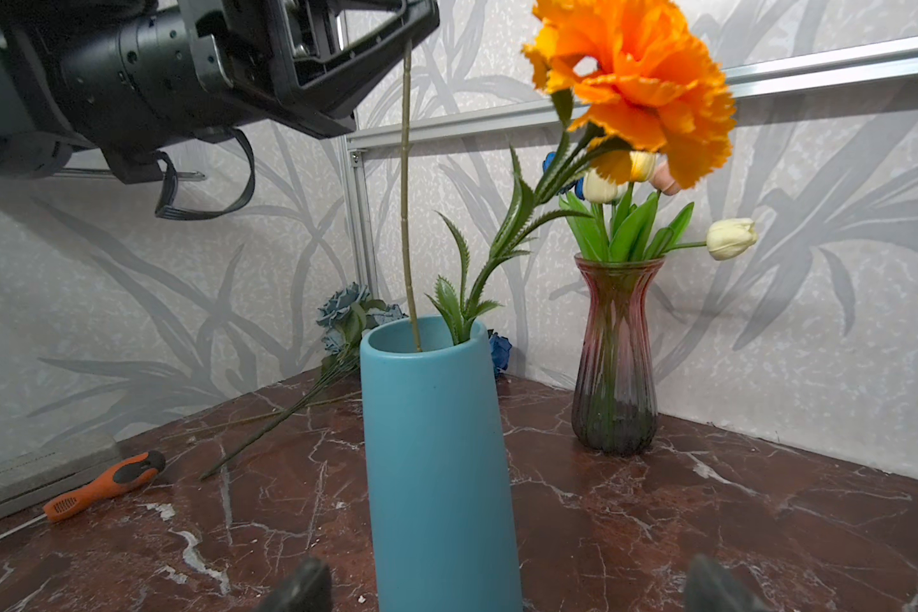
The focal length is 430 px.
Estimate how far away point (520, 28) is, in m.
0.635
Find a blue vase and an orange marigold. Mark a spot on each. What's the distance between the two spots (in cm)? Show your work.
Blue vase: pixel (443, 509), depth ~ 23.8 cm
Orange marigold: pixel (629, 66), depth ~ 12.3 cm
Gap across the image ~ 17.7 cm
Depth gap = 23.8 - 12.3 = 11.5 cm
Distance = sqrt(gap across the image**2 + depth gap**2) = sqrt(17.7**2 + 11.5**2) = 21.1 cm
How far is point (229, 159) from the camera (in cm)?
72.9
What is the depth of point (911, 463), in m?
0.486
